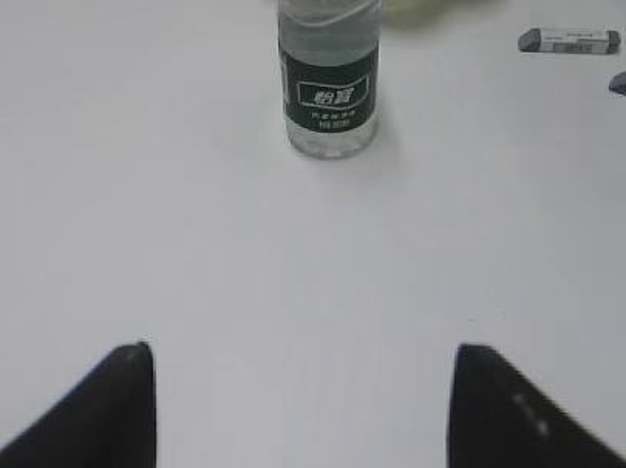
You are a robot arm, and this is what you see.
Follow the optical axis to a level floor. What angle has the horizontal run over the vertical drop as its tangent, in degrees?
38

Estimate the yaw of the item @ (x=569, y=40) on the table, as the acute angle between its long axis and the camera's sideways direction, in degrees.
6

